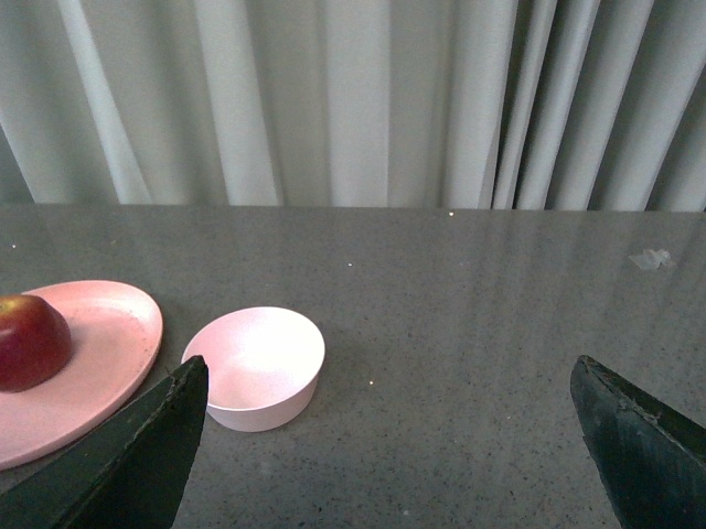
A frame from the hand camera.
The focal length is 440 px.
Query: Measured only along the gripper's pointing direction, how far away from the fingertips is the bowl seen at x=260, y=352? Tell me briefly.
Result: 26.5 cm more.
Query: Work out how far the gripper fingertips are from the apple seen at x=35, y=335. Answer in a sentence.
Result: I'd put it at 41.2 cm.
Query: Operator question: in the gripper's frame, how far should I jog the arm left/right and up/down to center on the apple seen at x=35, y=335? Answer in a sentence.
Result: It's 29.3 cm left and 17.6 cm down.
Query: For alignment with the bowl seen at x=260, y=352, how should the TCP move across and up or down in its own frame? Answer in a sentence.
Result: It's 10.2 cm left and 22.3 cm down in the gripper's frame.
